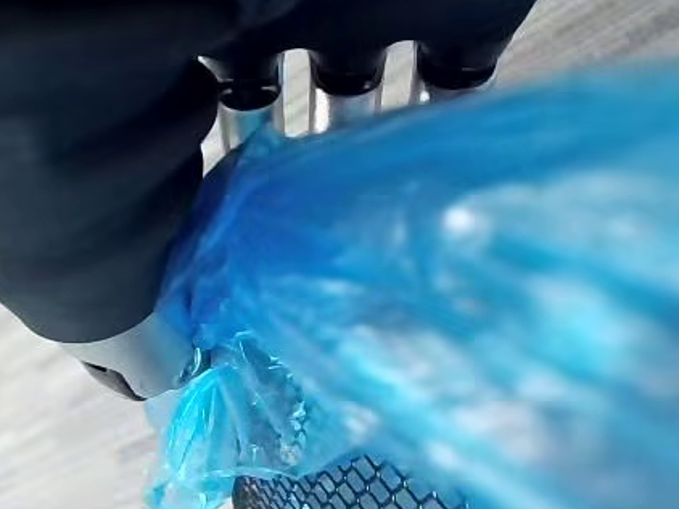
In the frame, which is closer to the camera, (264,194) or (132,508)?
(264,194)

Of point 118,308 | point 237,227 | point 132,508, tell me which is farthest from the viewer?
point 132,508

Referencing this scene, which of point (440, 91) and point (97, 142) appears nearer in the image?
point (97, 142)

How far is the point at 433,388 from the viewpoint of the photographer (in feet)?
0.337

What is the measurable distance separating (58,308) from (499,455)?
0.293 feet

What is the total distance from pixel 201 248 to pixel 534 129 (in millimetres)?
76

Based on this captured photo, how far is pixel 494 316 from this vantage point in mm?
112

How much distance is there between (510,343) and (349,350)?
0.122 feet

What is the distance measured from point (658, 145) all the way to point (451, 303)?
0.224 ft

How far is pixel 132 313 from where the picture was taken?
8.1 cm

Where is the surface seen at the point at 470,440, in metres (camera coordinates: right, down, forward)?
(0.026, 0.038, 0.102)

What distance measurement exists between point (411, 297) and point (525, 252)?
0.099 feet

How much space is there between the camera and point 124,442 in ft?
2.158

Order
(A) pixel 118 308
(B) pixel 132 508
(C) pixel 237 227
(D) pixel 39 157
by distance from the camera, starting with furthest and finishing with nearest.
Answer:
(B) pixel 132 508
(C) pixel 237 227
(A) pixel 118 308
(D) pixel 39 157

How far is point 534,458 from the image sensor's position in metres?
0.107

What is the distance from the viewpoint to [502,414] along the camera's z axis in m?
0.106

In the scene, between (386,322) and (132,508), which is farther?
(132,508)

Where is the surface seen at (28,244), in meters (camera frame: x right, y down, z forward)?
(-0.036, -0.001, 0.052)

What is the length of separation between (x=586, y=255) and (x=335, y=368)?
0.218ft

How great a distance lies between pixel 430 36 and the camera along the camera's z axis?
0.070 metres

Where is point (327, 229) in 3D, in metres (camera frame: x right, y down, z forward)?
(-0.003, -0.005, 0.101)

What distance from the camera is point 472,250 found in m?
0.109

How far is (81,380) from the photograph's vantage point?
2.498 ft
